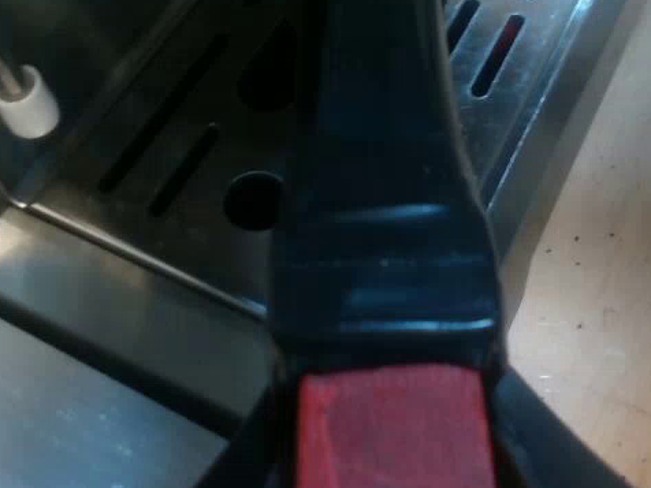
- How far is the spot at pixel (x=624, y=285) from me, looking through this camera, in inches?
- About 11.0 in
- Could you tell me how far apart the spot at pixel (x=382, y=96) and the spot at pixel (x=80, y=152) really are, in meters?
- About 0.150 m
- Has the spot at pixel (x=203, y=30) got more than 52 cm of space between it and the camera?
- No
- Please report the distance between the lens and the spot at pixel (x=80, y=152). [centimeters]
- About 23.5 cm
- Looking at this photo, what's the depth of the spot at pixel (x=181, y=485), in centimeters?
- About 8.7 cm
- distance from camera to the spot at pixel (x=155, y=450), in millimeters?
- About 202 mm
